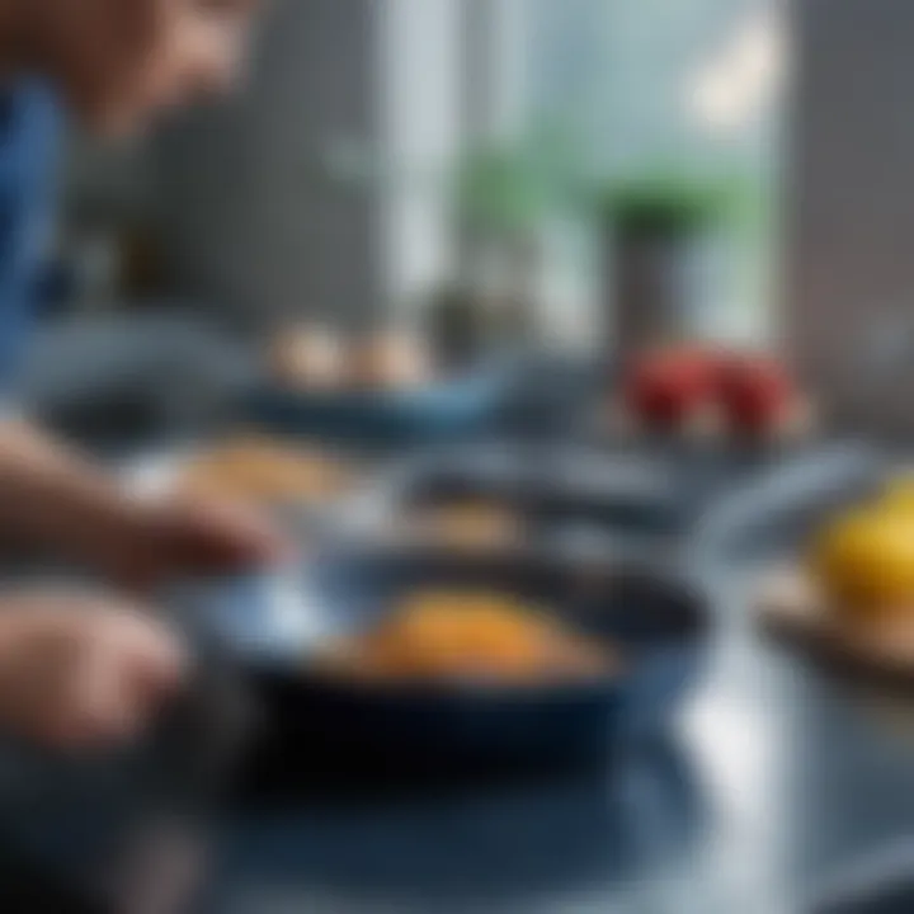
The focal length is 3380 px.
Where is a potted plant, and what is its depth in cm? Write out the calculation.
Position in the image: (658, 254)
Opposite edges: (636, 351), (675, 174)
Span in pixels = √((675 − 636)² + (351 − 174)²) = 181 px
Real span ≈ 16.1 cm
Distance from the camera = focal length × real span / span in pixels = 3380 × 16.1 / 181 = 300.7 cm
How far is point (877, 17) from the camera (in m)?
2.798
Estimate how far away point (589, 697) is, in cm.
186.2
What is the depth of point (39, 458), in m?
2.297
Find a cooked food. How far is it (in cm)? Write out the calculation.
Position in the image: (469, 644)
Opposite edges: (326, 651), (613, 651)
Span in pixels = 613 − 326 = 287 px
Real span ≈ 16.5 cm
Distance from the camera = focal length × real span / span in pixels = 3380 × 16.5 / 287 = 194.3 cm
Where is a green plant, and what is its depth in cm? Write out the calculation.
Position in the image: (670, 205)
Opposite edges: (601, 208), (745, 199)
Span in pixels = √((745 − 601)² + (208 − 199)²) = 144 px
Real span ≈ 12.9 cm
Distance from the camera = focal length × real span / span in pixels = 3380 × 12.9 / 144 = 302.8 cm
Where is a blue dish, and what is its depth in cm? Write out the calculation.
Position in the image: (461, 710)
Opposite edges: (244, 664), (697, 664)
Span in pixels = 697 − 244 = 453 px
Real span ≈ 25.4 cm
Distance from the camera = focal length × real span / span in pixels = 3380 × 25.4 / 453 = 189.5 cm
